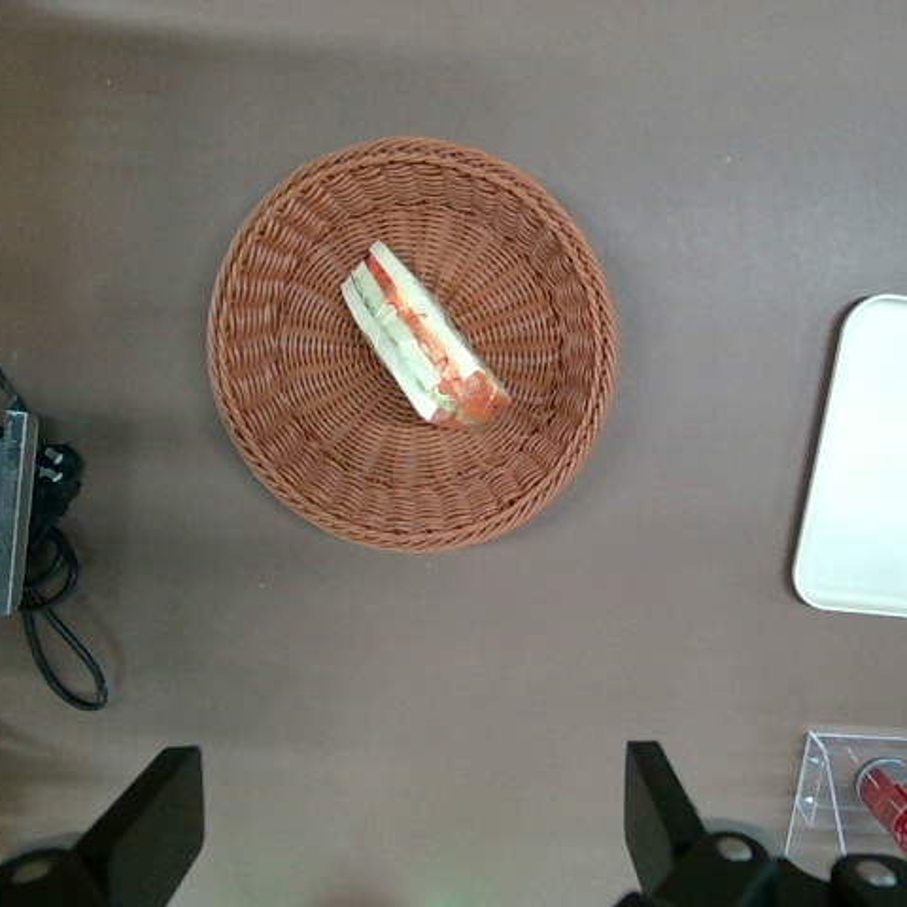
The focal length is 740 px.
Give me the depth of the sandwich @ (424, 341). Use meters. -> The sandwich @ (424, 341) sits about 0.482 m away.
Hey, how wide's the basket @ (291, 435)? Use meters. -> 0.298 m, roughly.
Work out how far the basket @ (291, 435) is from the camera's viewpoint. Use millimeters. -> Roughly 574 mm from the viewpoint.
